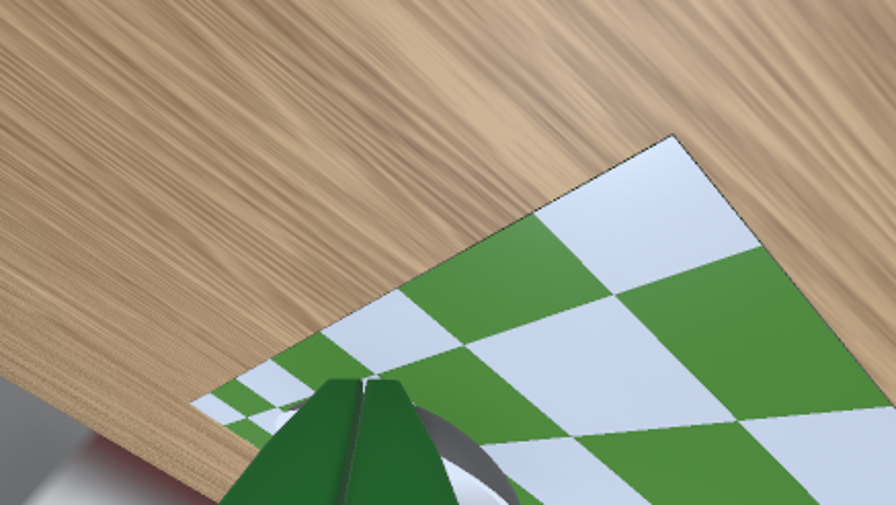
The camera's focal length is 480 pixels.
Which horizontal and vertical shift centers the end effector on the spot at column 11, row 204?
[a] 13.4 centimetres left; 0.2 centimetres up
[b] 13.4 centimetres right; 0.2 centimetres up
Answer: a
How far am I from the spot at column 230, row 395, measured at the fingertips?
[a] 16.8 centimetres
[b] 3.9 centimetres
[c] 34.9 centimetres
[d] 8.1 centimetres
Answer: a
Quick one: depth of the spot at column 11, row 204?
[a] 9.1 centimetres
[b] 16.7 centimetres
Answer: b
